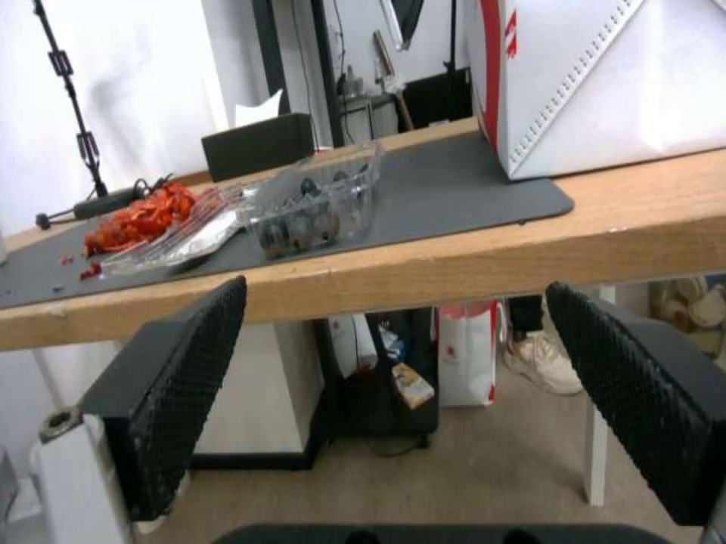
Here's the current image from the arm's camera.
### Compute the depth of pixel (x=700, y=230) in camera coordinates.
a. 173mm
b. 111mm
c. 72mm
a.

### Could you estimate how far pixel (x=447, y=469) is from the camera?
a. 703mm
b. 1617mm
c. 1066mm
c.

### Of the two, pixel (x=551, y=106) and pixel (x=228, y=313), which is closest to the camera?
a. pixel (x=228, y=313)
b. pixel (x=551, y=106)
a.

